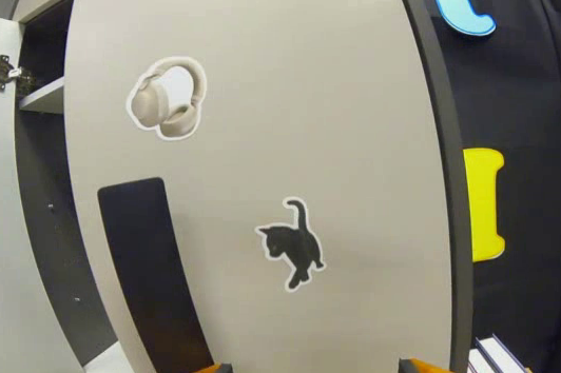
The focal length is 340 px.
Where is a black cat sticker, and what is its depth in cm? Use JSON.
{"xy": [293, 242], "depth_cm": 24.3}
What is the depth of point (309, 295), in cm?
25.1
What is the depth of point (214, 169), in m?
0.232
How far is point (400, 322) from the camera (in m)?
0.260
